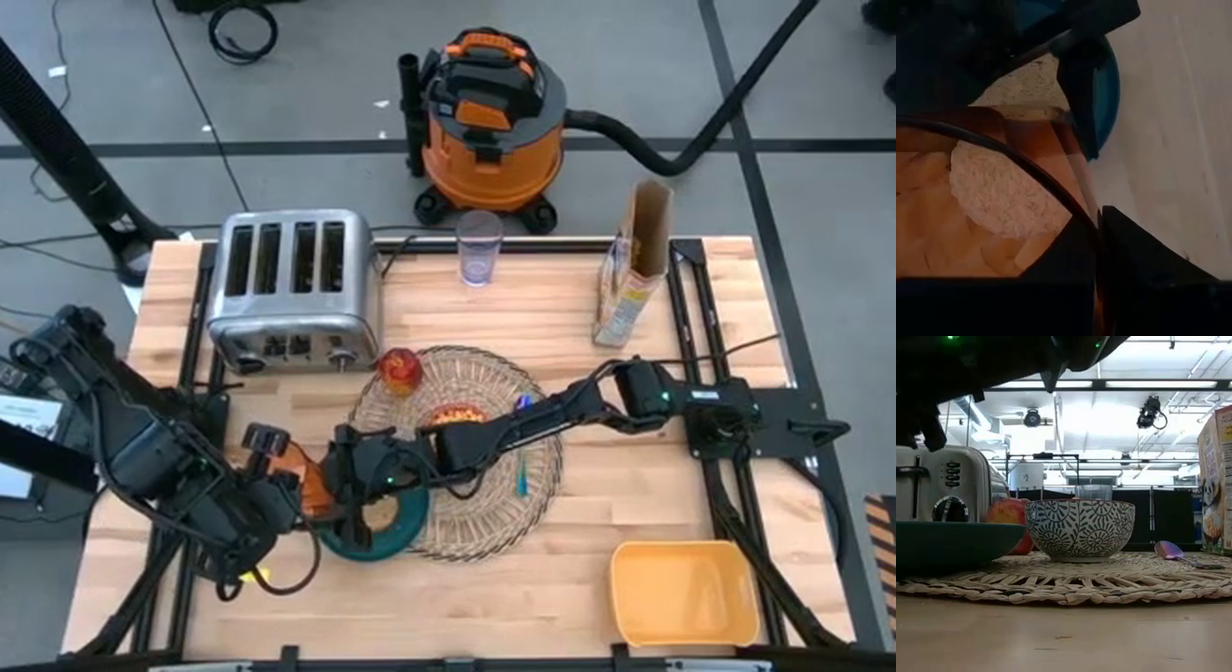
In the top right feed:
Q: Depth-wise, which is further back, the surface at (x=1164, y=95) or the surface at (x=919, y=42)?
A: The surface at (x=1164, y=95)
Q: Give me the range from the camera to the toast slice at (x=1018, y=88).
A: Approximately 318 millimetres
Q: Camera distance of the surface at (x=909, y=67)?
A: Approximately 111 millimetres
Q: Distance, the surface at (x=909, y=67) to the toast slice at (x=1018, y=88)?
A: Approximately 212 millimetres
